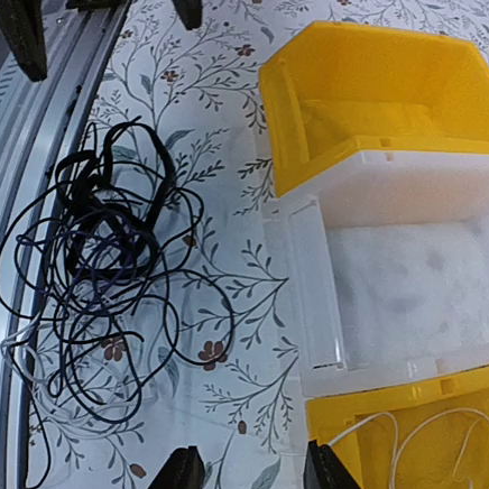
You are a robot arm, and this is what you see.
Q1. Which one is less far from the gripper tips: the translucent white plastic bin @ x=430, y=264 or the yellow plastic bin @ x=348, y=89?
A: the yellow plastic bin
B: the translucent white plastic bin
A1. B: the translucent white plastic bin

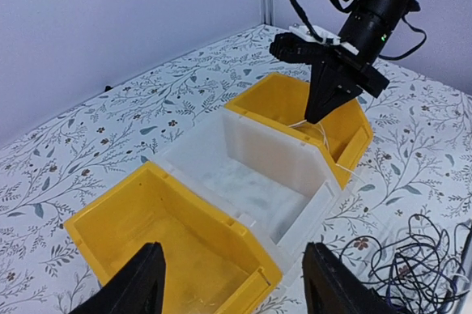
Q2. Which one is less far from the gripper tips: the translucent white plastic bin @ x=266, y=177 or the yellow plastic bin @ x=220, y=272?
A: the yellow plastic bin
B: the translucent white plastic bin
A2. A: the yellow plastic bin

